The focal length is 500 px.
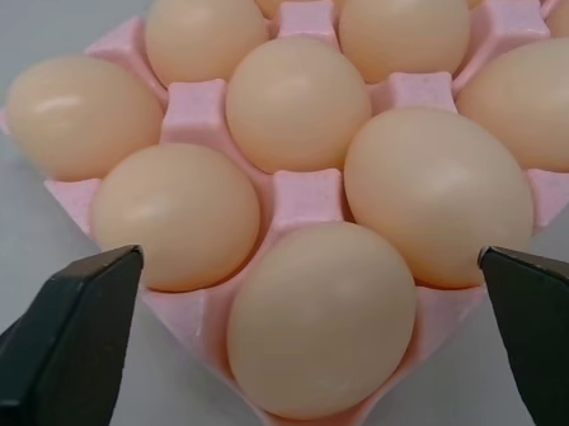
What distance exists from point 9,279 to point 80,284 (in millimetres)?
90

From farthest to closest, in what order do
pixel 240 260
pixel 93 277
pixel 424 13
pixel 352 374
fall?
pixel 424 13 > pixel 240 260 > pixel 352 374 > pixel 93 277

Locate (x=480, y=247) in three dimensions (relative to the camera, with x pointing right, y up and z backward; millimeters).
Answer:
(43, -8, -112)

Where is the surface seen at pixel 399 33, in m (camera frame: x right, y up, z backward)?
(0.032, 0.049, -0.141)

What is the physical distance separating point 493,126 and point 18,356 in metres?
0.124

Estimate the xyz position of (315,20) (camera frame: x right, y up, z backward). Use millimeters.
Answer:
(9, 58, -154)

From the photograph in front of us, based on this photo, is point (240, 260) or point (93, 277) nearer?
point (93, 277)

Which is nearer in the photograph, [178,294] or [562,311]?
[562,311]

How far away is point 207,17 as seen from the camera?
143 mm

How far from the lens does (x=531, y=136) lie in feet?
0.430

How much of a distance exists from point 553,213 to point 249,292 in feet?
0.254

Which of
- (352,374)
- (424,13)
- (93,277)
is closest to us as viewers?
(93,277)

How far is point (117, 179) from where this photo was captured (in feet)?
0.375

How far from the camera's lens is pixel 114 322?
86mm

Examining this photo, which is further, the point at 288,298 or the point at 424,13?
the point at 424,13

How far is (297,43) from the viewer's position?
0.437ft

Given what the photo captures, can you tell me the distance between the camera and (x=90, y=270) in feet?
0.258

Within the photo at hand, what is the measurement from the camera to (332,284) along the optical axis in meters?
0.098

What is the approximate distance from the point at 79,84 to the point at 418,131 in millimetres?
87

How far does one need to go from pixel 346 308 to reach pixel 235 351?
25 mm

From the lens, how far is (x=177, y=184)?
4.50 inches

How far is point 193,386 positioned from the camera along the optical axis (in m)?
0.131
